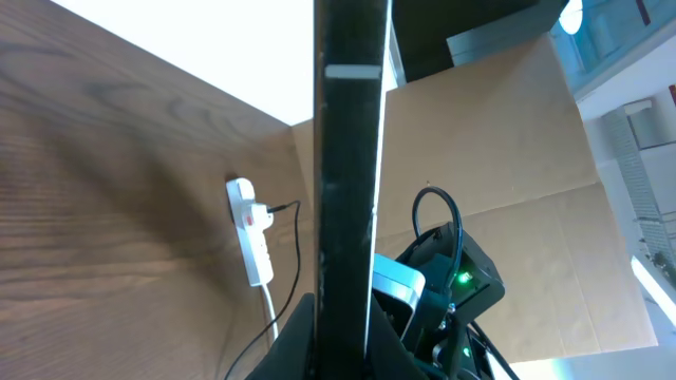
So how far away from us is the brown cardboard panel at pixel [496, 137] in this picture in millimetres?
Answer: Approx. 912 millimeters.
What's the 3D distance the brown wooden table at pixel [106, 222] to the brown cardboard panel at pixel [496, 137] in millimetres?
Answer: Approx. 880 millimeters.
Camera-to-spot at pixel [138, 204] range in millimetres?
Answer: Approx. 447 millimeters.
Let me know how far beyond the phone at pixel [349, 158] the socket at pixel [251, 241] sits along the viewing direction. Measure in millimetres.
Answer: Approx. 588 millimeters.
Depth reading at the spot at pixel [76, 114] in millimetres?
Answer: Approx. 396 millimeters.
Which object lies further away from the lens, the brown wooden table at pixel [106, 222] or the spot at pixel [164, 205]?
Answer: The spot at pixel [164, 205].
